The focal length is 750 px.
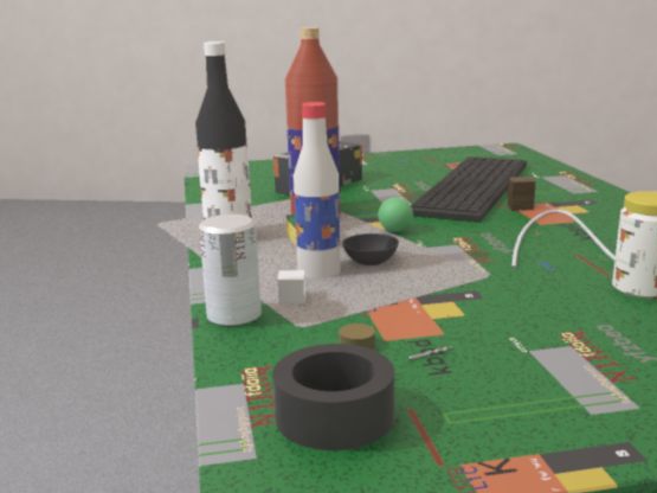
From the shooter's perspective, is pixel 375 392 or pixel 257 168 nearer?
pixel 375 392

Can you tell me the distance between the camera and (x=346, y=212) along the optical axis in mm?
1334

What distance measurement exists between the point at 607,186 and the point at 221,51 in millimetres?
791

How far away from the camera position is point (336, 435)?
0.636 meters

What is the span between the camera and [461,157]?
1.740 metres

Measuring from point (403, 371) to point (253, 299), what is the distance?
0.213m

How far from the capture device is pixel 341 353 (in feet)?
2.342

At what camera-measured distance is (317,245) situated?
1016mm

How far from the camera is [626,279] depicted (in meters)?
0.936

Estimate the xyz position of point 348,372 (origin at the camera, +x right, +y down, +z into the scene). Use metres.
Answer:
(0.019, 0.121, 0.718)

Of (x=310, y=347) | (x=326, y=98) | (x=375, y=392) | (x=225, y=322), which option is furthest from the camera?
(x=326, y=98)

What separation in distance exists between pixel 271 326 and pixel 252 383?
13.7cm

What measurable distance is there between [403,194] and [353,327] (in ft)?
2.101

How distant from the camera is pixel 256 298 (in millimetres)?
893

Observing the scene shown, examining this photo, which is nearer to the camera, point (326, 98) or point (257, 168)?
point (326, 98)

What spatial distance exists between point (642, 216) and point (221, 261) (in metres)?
0.503

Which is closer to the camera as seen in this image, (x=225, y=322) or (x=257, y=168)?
(x=225, y=322)

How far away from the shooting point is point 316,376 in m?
0.718

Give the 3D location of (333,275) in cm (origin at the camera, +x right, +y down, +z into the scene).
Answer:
(0.6, 4.0, 103.7)

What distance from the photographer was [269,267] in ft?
3.537

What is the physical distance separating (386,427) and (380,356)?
7.1 cm

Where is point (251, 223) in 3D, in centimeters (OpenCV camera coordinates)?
(-8.9, -2.7, 87.0)

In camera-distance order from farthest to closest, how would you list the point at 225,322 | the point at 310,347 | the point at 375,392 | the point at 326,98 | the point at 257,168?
the point at 257,168, the point at 326,98, the point at 225,322, the point at 310,347, the point at 375,392
